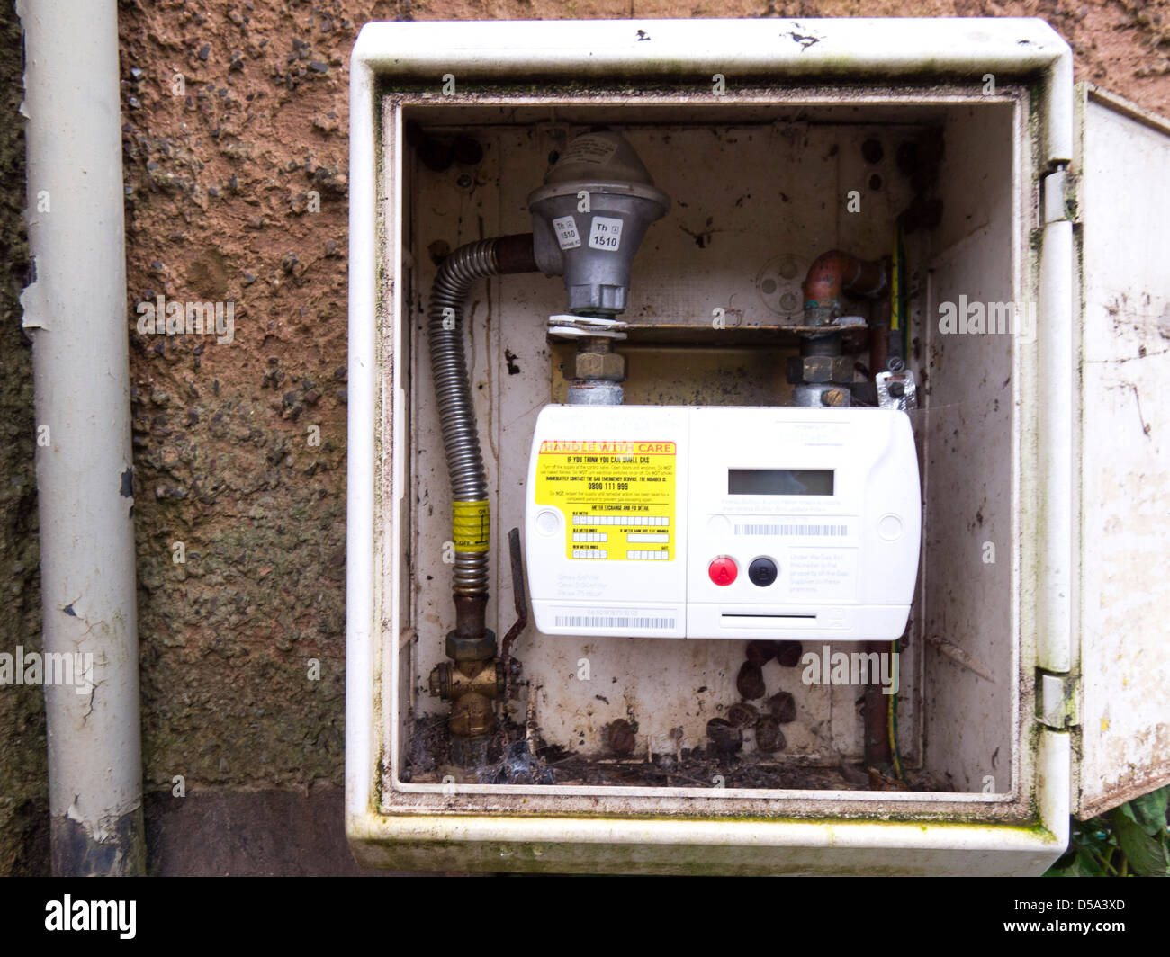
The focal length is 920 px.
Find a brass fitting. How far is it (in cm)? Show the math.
Position in the image: (468, 679)
Edges: (431, 682), (504, 676)
Span in pixels = sqrt((504 - 431)^2 + (682 - 676)^2) = 73 px
Real span ≈ 5.1 cm
Distance = focal length * real span / span in pixels = 920 * 5.1 / 73 = 64.3 cm
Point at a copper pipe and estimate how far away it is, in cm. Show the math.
Position in the image: (877, 712)
Edges: (874, 641), (878, 770)
Span in pixels = sqrt((878 - 874)^2 + (770 - 641)^2) = 129 px
Real span ≈ 9.3 cm
Distance = focal length * real span / span in pixels = 920 * 9.3 / 129 = 66.3 cm
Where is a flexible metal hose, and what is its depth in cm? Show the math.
Position in the image: (459, 393)
Edges: (455, 249), (466, 594)
Span in pixels = sqrt((466 - 455)^2 + (594 - 249)^2) = 345 px
Real span ≈ 23.9 cm
Distance = focal length * real span / span in pixels = 920 * 23.9 / 345 = 63.7 cm
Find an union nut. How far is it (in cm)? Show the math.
Position in the image: (820, 369)
Edges: (787, 371), (852, 369)
Span in pixels = sqrt((852 - 787)^2 + (371 - 369)^2) = 65 px
Real span ≈ 4.4 cm
Distance = focal length * real span / span in pixels = 920 * 4.4 / 65 = 62.3 cm
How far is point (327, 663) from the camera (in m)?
0.70
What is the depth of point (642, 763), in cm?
66.8
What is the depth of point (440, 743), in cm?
65.2
